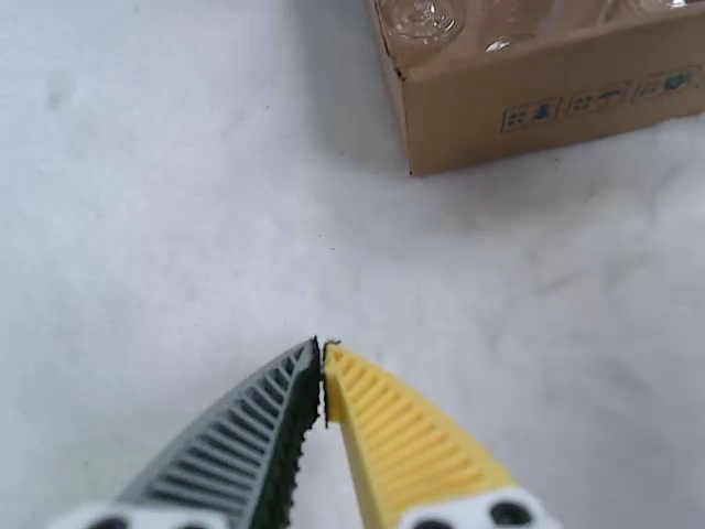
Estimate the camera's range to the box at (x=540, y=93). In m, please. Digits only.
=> 0.161
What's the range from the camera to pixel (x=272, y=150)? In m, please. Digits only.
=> 0.219
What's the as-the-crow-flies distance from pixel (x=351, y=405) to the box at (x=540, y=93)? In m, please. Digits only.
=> 0.118
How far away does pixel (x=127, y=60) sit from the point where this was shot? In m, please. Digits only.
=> 0.258
